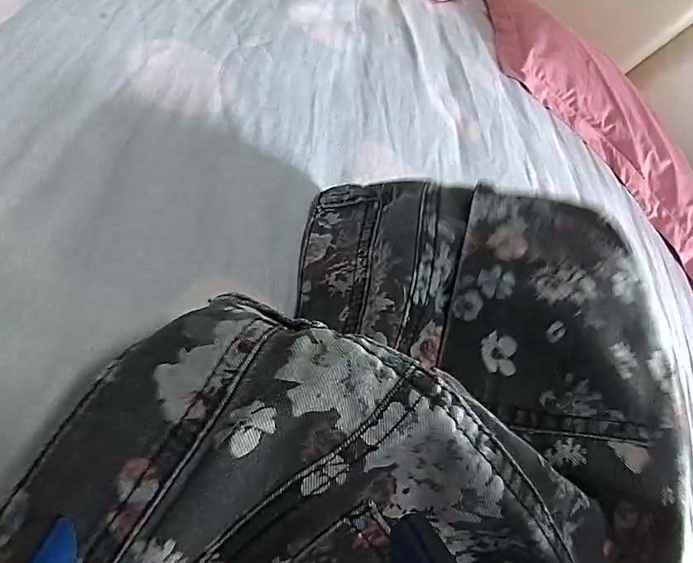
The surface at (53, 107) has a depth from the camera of 0.215 meters.
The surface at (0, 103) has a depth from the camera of 0.198 meters.
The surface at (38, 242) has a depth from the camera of 0.179 meters.
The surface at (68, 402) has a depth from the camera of 0.158 meters.
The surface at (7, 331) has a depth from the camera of 0.155 meters.
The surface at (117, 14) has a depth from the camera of 0.278 meters.
